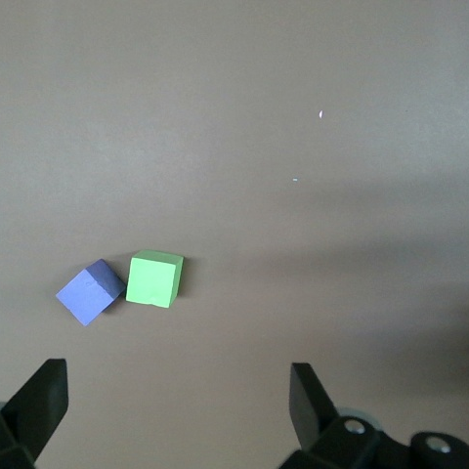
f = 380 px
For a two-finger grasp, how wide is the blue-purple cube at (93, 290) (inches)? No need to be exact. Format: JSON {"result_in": 2}
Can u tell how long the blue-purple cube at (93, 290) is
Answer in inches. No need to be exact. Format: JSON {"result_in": 3}
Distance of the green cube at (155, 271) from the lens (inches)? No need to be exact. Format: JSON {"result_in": 20}
